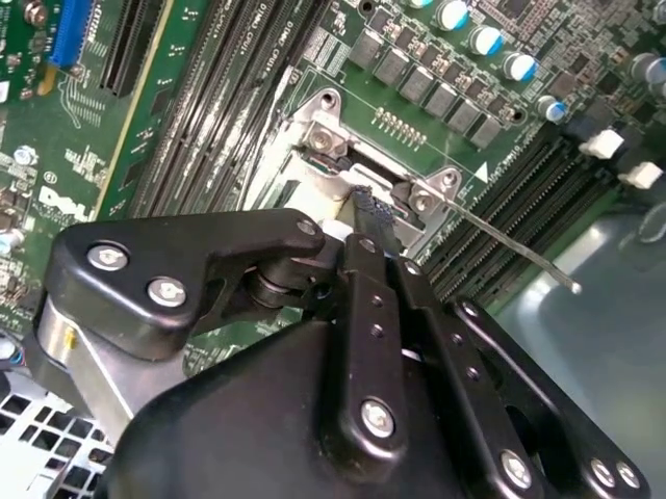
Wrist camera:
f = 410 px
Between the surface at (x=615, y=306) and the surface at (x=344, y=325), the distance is 123 mm.
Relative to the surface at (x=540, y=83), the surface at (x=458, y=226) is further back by 29 mm.
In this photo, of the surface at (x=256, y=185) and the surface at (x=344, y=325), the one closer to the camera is the surface at (x=344, y=325).
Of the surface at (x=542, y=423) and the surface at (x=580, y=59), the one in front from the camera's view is the surface at (x=542, y=423).
